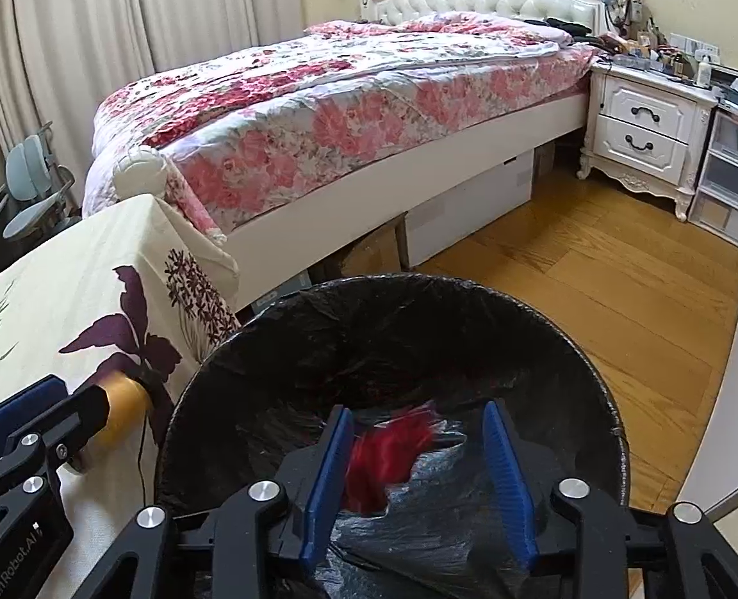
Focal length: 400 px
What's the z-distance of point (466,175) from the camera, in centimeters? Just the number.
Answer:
109.0
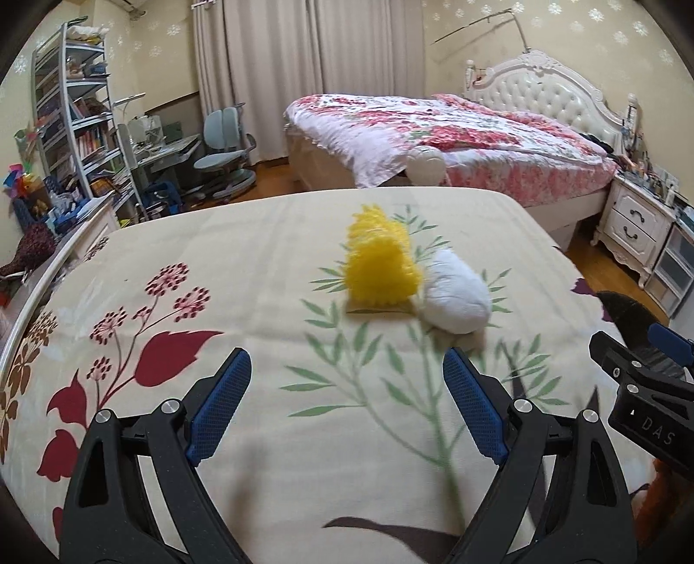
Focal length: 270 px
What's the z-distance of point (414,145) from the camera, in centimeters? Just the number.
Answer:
57.9
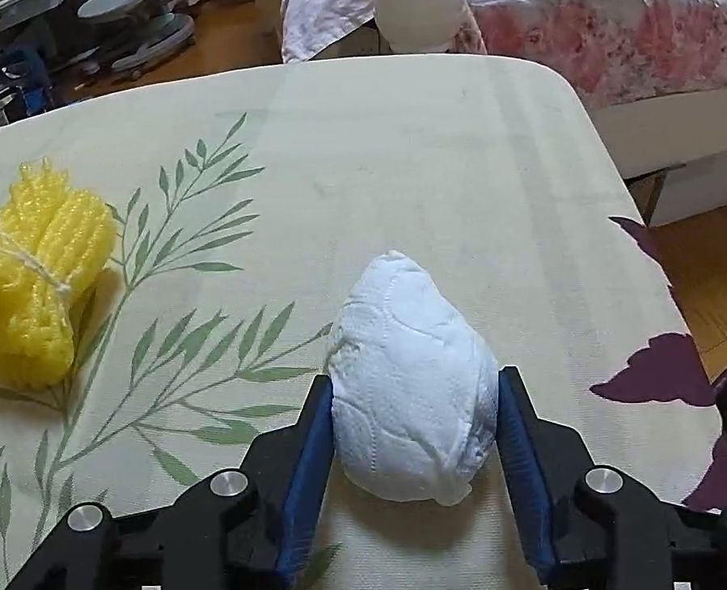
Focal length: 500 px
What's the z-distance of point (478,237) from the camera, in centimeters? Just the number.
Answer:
17.8
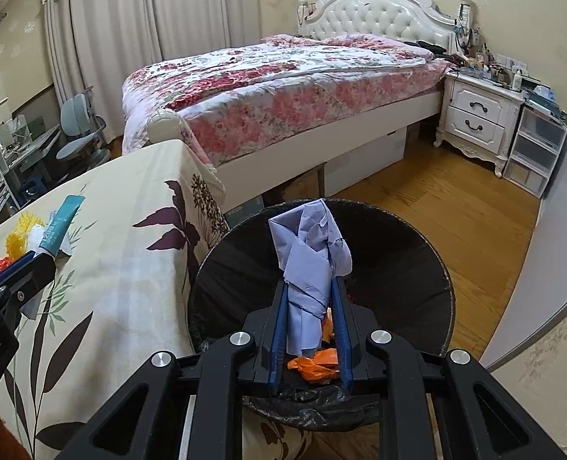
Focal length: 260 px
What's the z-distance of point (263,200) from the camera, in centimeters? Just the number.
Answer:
104.1
